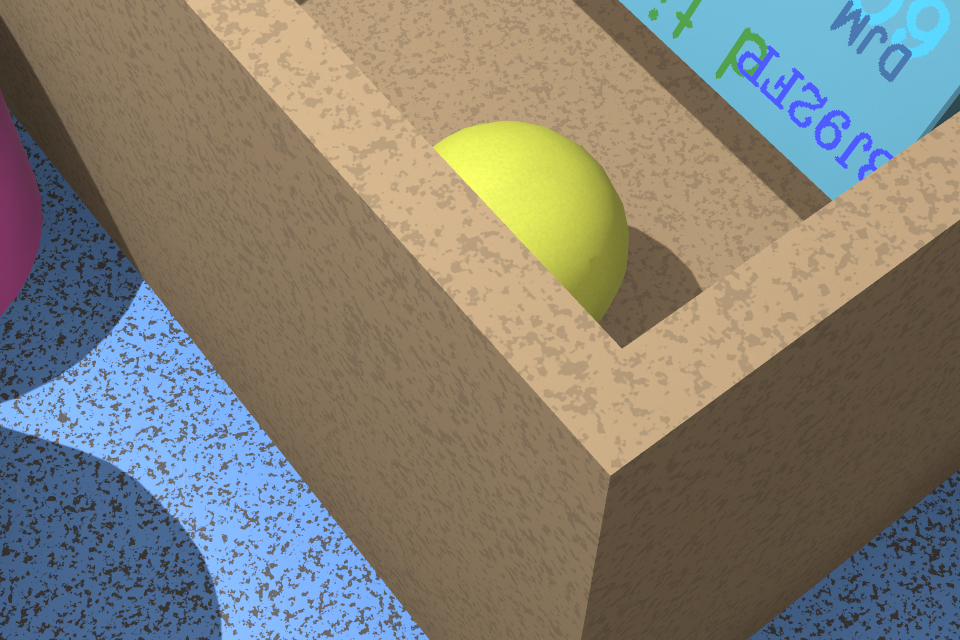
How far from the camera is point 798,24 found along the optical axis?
33.6 centimetres

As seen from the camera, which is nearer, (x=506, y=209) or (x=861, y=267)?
(x=861, y=267)

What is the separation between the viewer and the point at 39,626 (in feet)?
1.252

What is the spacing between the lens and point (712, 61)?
0.350 m

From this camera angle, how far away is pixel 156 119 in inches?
12.46

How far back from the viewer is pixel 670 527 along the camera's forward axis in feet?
0.842

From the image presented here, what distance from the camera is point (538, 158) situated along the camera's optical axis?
0.373 m

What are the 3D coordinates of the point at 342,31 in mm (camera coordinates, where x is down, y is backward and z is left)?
(-83, -468, 39)

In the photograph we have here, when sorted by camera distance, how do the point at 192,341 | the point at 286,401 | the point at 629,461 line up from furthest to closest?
the point at 192,341 > the point at 286,401 > the point at 629,461

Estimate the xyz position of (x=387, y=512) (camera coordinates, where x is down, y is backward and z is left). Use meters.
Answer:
(0.040, -0.341, 0.019)

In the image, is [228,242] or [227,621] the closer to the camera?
[228,242]

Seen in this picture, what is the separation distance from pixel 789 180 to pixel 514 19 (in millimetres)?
93

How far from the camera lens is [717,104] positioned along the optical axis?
455 millimetres

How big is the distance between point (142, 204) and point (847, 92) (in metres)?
0.159

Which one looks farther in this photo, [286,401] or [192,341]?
[192,341]

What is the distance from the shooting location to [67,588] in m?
0.386

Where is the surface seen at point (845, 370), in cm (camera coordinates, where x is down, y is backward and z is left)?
(0.8, -25.7, -5.7)

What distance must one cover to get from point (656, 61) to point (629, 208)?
0.051 metres

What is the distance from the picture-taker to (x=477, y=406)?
0.811 ft

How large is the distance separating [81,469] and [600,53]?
0.185 meters

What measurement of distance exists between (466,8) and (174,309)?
12.7 cm

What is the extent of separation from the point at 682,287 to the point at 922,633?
10.6cm

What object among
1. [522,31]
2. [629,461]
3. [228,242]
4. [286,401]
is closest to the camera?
[629,461]
